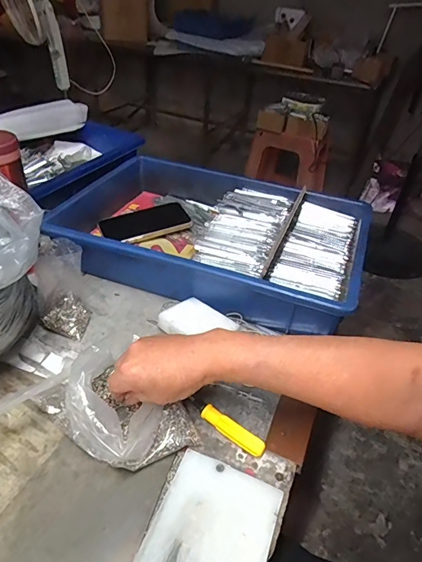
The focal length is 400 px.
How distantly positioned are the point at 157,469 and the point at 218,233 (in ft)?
1.126

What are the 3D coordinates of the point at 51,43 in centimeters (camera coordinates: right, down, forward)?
(-63.9, -95.5, 162.0)

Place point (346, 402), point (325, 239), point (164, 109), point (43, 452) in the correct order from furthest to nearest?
point (164, 109), point (325, 239), point (43, 452), point (346, 402)

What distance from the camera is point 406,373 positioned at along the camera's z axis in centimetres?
30.9

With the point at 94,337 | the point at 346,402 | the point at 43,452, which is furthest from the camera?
the point at 94,337

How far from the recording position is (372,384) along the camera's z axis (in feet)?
1.037

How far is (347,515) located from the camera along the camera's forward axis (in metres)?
0.947

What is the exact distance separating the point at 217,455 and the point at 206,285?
0.206 metres

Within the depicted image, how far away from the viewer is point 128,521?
13.00 inches

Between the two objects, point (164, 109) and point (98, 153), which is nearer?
point (98, 153)

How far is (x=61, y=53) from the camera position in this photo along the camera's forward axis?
165.0 cm

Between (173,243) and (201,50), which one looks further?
(201,50)

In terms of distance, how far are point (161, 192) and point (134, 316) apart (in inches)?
12.50

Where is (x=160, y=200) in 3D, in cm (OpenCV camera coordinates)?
(-9.4, -14.8, 74.6)

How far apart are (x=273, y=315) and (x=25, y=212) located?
11.82 inches

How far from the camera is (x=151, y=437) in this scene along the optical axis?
14.81 inches

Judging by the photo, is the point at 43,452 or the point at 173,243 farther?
the point at 173,243

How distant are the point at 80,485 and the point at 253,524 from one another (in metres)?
0.150

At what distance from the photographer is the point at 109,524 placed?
328 millimetres

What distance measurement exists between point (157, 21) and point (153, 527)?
80.01 inches

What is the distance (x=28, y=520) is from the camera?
328 mm

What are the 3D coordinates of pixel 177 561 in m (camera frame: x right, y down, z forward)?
(-0.026, 0.212, 0.305)

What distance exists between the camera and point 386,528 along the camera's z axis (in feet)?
3.043
